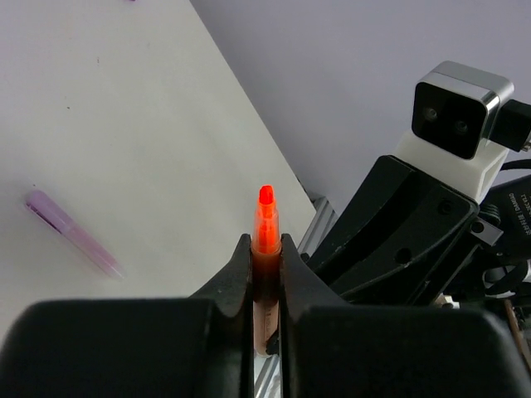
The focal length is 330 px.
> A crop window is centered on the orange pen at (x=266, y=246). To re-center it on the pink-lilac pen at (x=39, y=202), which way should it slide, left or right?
left
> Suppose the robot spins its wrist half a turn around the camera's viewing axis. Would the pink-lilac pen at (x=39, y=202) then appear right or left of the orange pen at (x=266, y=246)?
right
